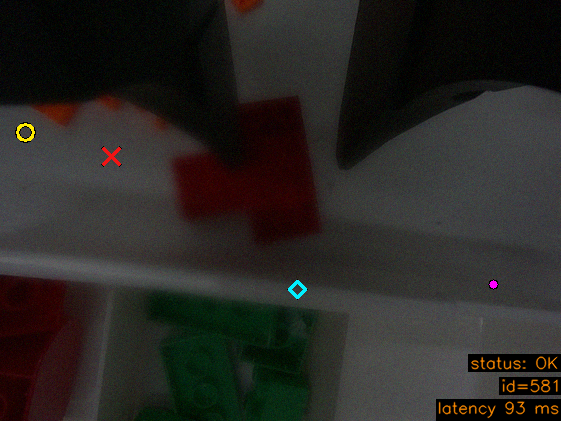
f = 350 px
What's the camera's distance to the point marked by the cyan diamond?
about 9.9cm
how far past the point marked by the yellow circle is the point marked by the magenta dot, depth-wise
about 3.6cm
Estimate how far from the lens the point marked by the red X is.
about 18.0cm
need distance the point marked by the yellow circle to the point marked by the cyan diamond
about 16.6cm
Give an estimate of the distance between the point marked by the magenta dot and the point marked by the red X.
about 23.3cm
